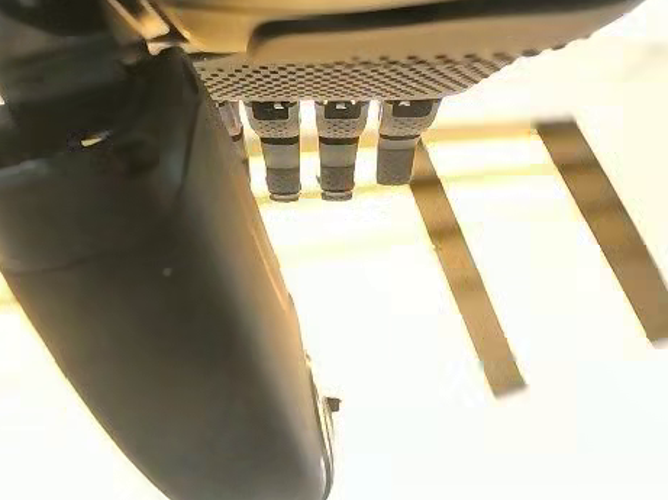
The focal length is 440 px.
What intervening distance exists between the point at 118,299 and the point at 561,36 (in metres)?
0.068

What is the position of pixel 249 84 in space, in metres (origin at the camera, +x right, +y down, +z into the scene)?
(-0.016, -0.031, 0.082)

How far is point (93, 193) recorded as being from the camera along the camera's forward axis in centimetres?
4.5

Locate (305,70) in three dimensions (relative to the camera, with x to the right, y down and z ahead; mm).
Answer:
(-5, -32, 78)

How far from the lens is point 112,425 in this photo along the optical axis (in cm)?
6.1

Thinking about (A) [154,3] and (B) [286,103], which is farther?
(B) [286,103]

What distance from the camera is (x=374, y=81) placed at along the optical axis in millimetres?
87

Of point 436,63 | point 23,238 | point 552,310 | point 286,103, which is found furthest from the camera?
point 552,310

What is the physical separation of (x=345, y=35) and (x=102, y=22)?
3.3 centimetres

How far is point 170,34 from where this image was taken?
52 mm

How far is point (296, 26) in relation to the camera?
5.8 cm

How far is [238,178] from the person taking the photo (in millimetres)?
60

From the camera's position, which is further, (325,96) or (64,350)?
(325,96)

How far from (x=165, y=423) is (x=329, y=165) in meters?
0.128

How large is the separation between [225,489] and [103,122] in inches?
2.61

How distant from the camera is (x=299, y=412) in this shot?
0.075 meters

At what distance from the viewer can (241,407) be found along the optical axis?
67 mm

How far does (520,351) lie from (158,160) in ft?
3.876

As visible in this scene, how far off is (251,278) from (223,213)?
10 millimetres

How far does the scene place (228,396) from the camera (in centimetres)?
6.5

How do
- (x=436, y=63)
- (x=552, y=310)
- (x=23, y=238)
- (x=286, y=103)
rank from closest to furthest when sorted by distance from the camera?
1. (x=23, y=238)
2. (x=436, y=63)
3. (x=286, y=103)
4. (x=552, y=310)

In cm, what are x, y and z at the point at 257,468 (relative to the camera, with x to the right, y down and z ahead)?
(-1.4, 3.9, 7.7)

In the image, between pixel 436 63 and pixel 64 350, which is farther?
pixel 436 63
